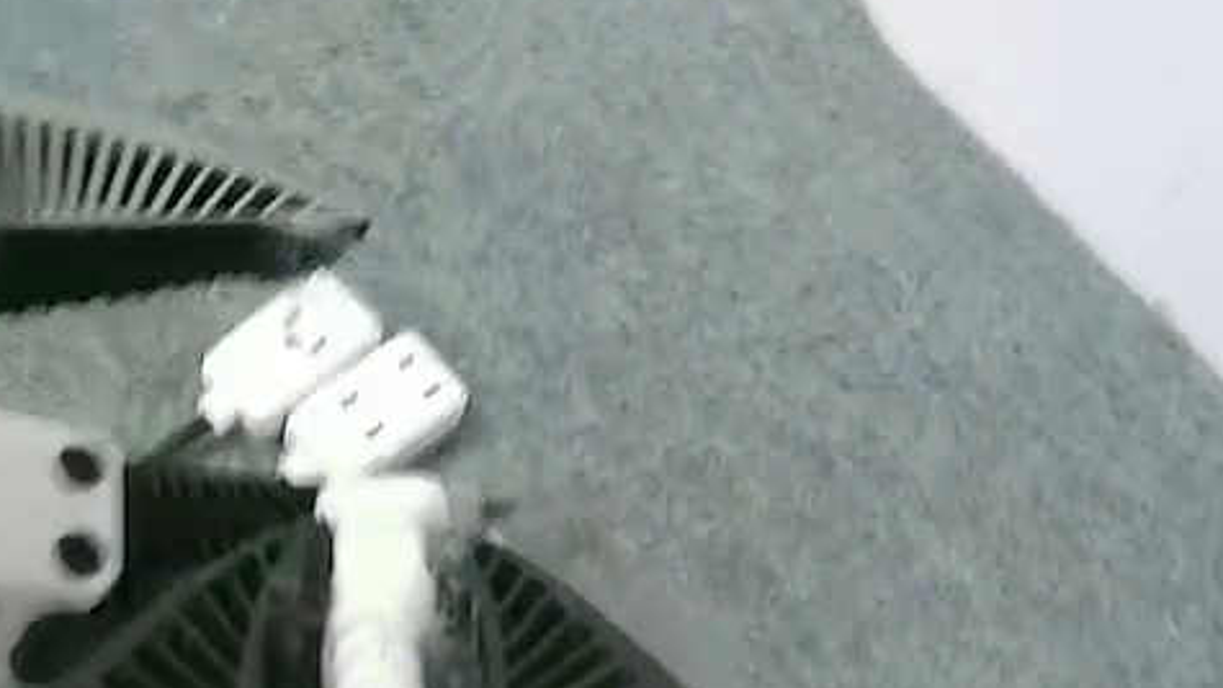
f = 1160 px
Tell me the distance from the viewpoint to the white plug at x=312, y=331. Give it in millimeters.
~336 mm

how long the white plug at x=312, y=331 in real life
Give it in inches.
~2.2 in

